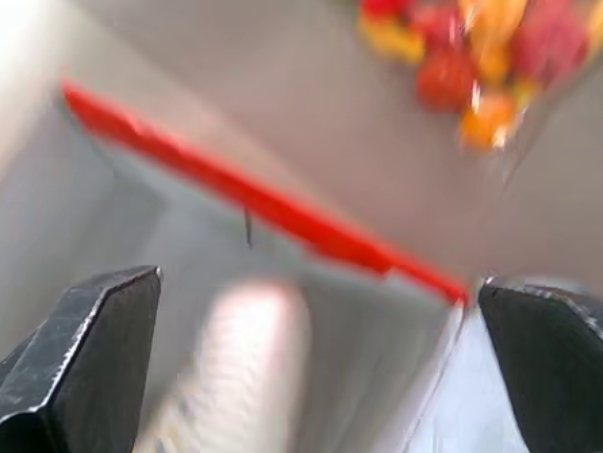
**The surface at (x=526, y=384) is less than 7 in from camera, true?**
yes

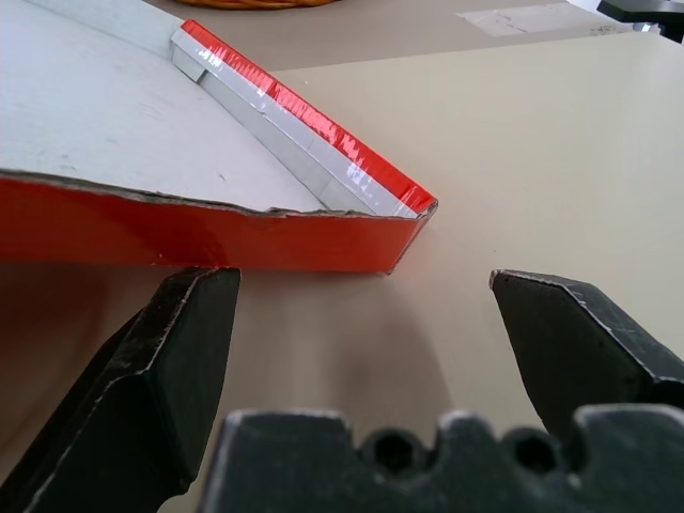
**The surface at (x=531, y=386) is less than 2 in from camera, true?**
no

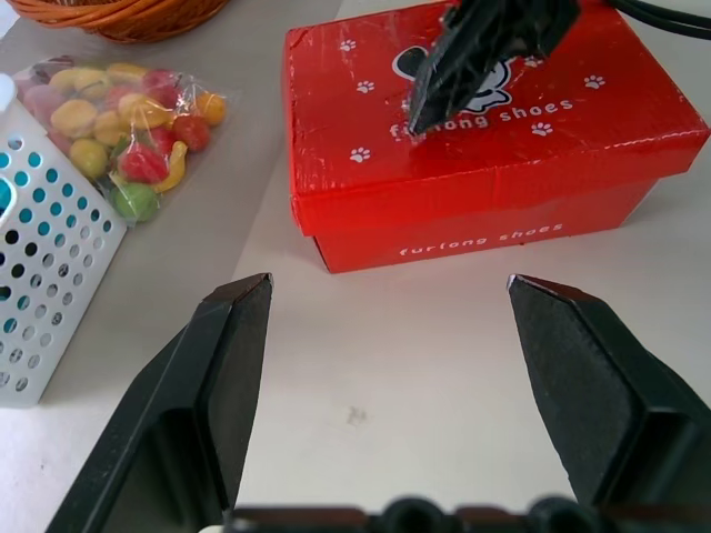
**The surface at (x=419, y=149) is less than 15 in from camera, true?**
yes

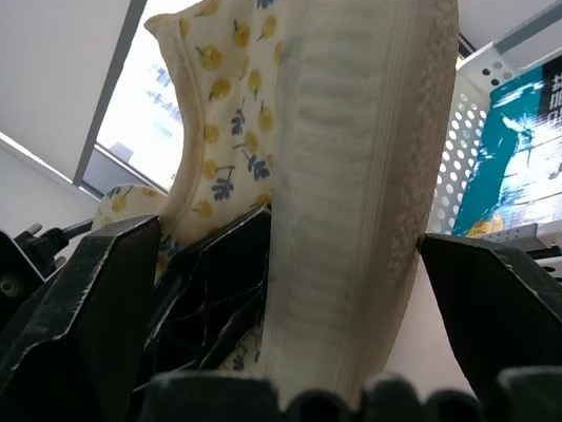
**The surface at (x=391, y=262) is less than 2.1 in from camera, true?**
no

